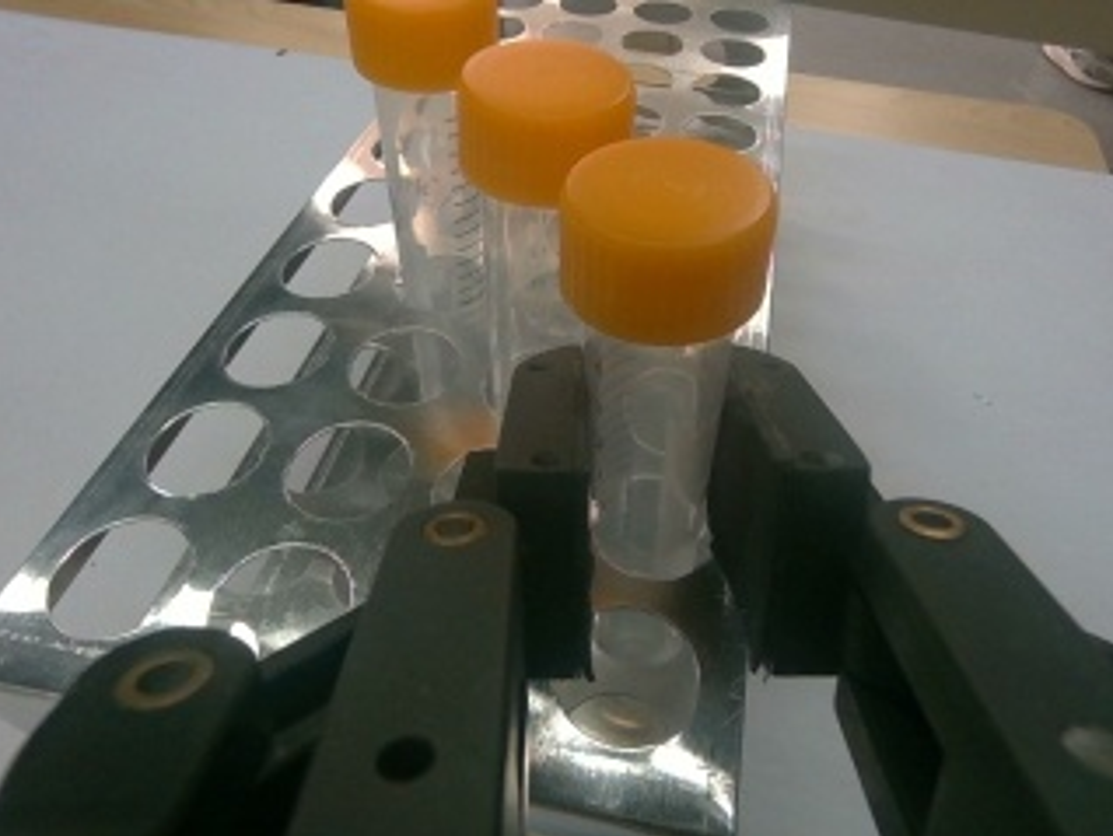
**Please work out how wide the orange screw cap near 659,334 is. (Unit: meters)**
0.018

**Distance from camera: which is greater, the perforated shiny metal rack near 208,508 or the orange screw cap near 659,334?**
perforated shiny metal rack

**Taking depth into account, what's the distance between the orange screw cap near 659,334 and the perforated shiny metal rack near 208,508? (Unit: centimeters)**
8.1

